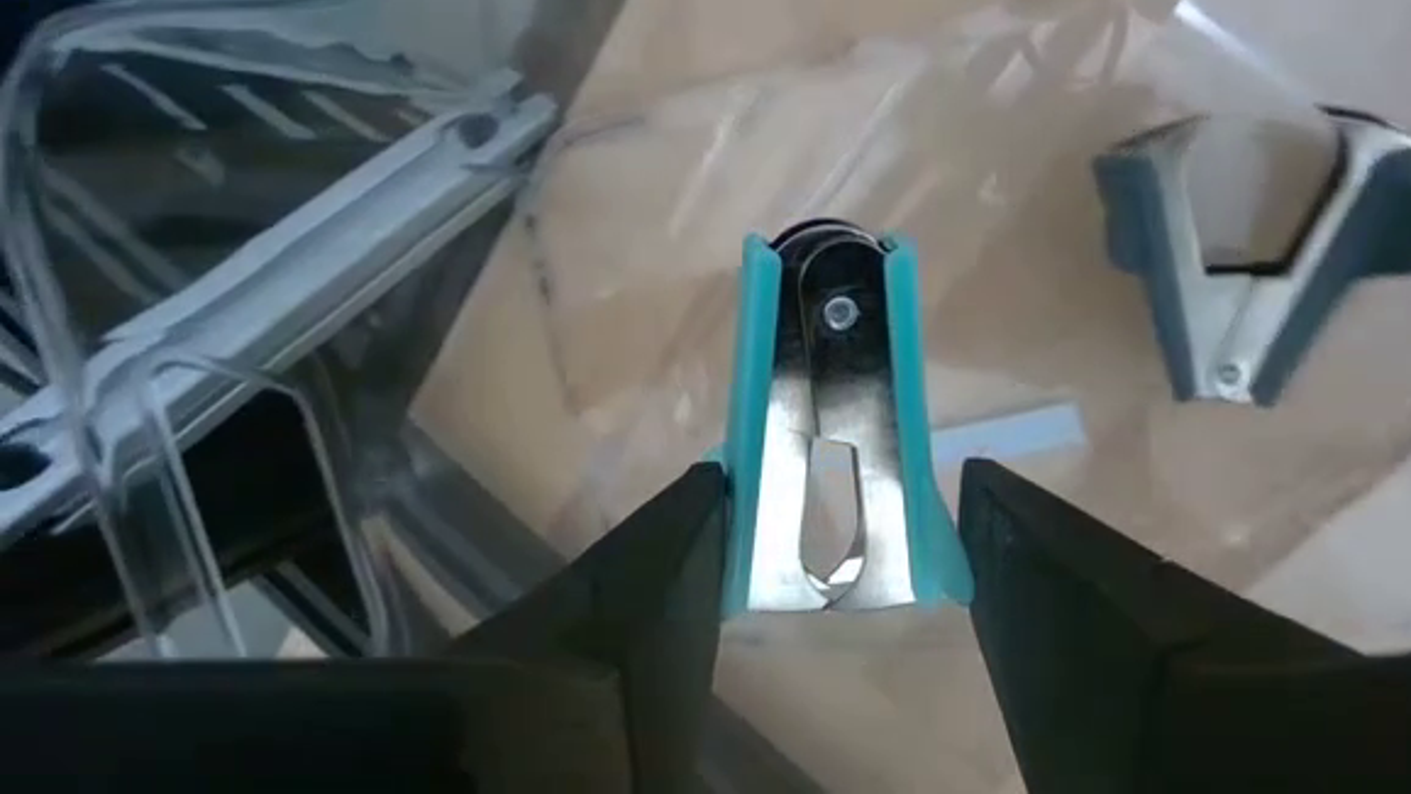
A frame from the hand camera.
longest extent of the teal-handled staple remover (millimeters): 49
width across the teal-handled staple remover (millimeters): 25
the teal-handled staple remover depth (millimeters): 100
